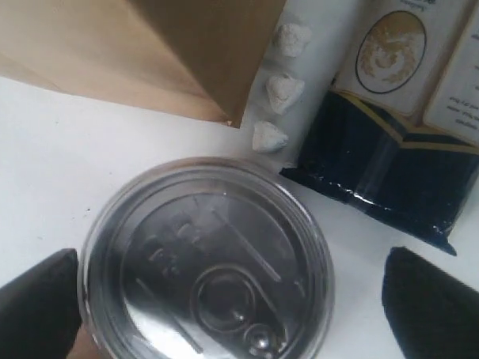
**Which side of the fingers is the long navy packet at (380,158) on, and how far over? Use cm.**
7.7 centimetres right

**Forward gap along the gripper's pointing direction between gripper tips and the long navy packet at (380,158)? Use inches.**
3.6 inches

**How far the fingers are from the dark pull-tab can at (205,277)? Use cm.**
0.9 centimetres

